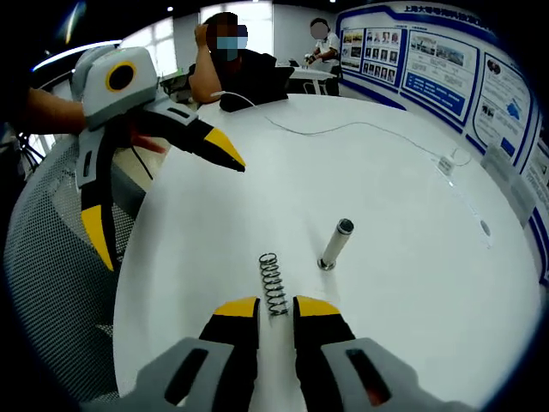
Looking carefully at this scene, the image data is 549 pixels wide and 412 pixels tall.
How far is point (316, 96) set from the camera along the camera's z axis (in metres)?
0.577

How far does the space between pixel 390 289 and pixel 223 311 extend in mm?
145

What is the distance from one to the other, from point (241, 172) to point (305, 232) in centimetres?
12.4

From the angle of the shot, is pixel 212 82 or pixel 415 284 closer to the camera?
pixel 415 284

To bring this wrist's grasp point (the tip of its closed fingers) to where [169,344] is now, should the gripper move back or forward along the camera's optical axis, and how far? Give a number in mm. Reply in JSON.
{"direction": "back", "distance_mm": 26}

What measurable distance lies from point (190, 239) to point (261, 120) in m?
0.319

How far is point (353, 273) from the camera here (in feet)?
0.485

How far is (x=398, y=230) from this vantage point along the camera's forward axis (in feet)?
0.584

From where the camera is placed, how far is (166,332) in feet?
0.348

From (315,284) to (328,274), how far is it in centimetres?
1.5

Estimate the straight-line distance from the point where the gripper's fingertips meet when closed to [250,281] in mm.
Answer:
33

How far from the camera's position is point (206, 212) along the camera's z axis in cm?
19.4

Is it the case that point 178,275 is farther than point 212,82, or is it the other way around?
point 212,82

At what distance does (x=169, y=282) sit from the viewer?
13.7 cm

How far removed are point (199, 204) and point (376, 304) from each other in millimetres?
214

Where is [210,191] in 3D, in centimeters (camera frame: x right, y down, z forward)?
(-8.5, -2.6, 21.7)

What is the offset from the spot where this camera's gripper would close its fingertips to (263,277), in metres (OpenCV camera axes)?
(-0.016, -0.007, 0.021)

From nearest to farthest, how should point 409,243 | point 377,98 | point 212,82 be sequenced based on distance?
1. point 409,243
2. point 212,82
3. point 377,98

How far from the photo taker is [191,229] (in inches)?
7.00

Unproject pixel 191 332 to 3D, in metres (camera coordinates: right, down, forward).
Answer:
(-0.069, 0.097, 0.110)

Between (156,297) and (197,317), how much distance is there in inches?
1.86

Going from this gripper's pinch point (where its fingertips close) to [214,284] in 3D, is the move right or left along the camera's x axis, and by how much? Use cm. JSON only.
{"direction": "left", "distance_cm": 5.9}

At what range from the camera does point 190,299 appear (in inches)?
5.08

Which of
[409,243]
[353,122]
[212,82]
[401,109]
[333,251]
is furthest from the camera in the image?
[401,109]

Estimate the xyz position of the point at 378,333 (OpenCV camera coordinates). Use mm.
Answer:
(84, 101, 108)

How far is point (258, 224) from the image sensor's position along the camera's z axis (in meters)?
0.184

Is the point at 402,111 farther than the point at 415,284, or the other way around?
the point at 402,111
